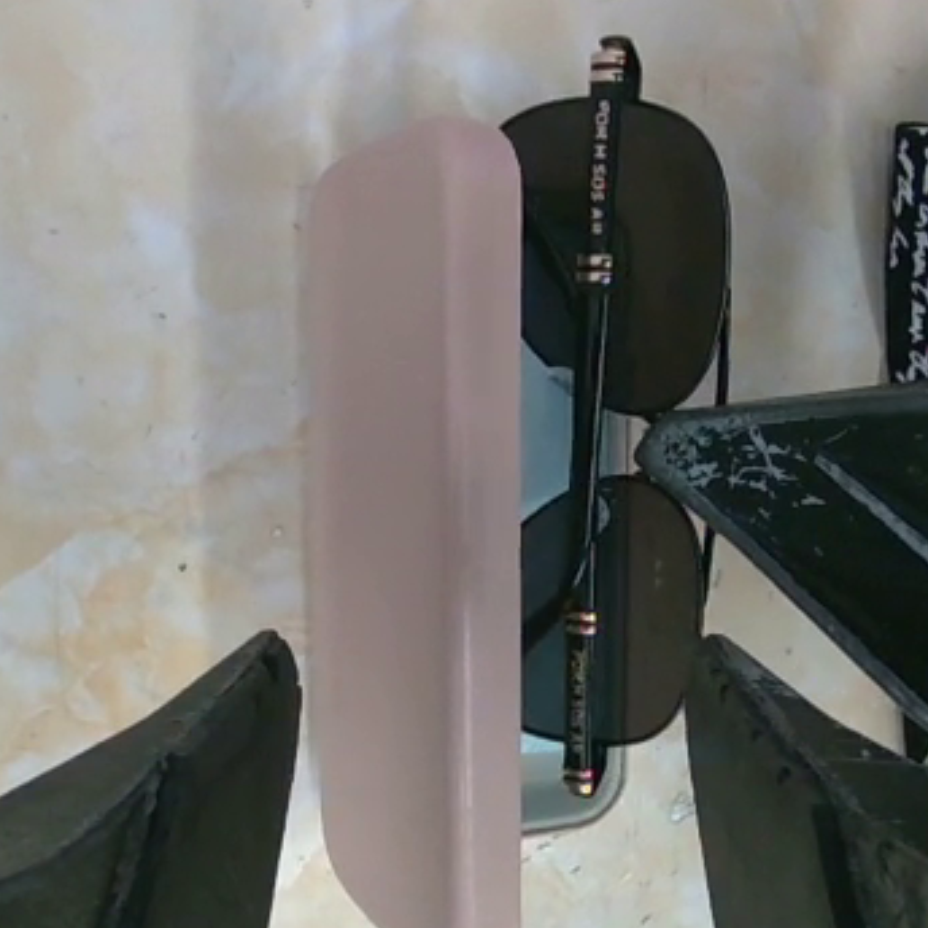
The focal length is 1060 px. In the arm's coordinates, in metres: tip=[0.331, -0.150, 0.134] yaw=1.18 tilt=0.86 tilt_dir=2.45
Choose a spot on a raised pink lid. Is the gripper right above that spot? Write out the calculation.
Raised pink lid: pixel (414, 527)
Spot straight below the gripper: (426, 625)
Offset right in the picture ≈ -0.001 m
Offset up in the picture ≈ 0.017 m
Picture right, in the arm's axes = (cos(yaw), sin(yaw)) = (cos(1.18), sin(1.18)) = (0.381, 0.925)
Picture up, in the arm's axes = (-sin(yaw), cos(yaw)) = (-0.925, 0.381)
Move = offset right · picture right + offset up · picture up = -0.001 · (0.381, 0.925) + 0.017 · (-0.925, 0.381) = (-0.016, 0.006) m
New position = tip + move = (0.331, -0.150) + (-0.016, 0.006) = (0.315, -0.144) m
Length of the move = √((-0.016)² + 0.006²) = 0.017 m
Lined up (within 0.02 m)? 0.017 < 0.02, so yes
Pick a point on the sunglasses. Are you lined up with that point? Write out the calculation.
Sunglasses: pixel (619, 365)
Spot straight below the gripper: (426, 625)
Offset right in the picture ≈ 0.041 m
Offset up in the picture ≈ 0.047 m
Picture right, in the arm's axes = (cos(yaw), sin(yaw)) = (cos(1.18), sin(1.18)) = (0.381, 0.925)
Picture up, in the arm's axes = (-sin(yaw), cos(yaw)) = (-0.925, 0.381)
Move = offset right · picture right + offset up · picture up = 0.041 · (0.381, 0.925) + 0.047 · (-0.925, 0.381) = (-0.028, 0.056) m
New position = tip + move = (0.331, -0.150) + (-0.028, 0.056) = (0.303, -0.094) m
Length of the move = √((-0.028)² + 0.056²) = 0.063 m
Lined up (within 0.02 m)? 0.063 ≥ 0.02, so no
